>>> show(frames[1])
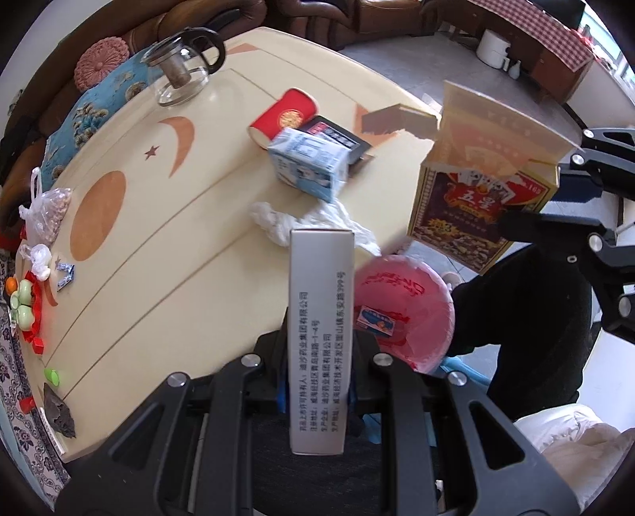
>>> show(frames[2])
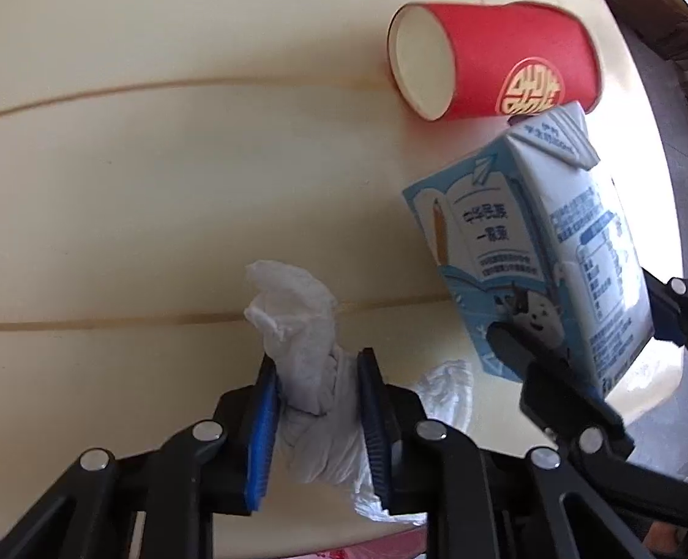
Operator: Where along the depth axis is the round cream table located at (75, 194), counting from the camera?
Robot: 12.3 cm
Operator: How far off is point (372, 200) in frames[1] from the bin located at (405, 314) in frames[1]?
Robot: 46.0 cm
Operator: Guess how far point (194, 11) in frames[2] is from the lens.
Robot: 13.8 cm
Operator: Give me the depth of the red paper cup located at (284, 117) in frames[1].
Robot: 28.4 cm
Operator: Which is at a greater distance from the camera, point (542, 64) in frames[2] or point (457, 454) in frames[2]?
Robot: Point (542, 64) in frames[2]
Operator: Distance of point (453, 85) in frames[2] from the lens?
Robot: 12.6 cm
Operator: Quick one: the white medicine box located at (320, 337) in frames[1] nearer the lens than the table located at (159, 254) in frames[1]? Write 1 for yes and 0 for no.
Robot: 1
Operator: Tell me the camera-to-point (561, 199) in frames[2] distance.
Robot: 8.5 cm
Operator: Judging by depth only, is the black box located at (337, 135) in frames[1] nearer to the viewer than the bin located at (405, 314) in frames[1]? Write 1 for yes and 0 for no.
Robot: 1
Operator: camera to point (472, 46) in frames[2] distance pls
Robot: 11.6 cm
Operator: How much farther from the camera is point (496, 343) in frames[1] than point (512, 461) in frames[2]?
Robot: 30.7 cm
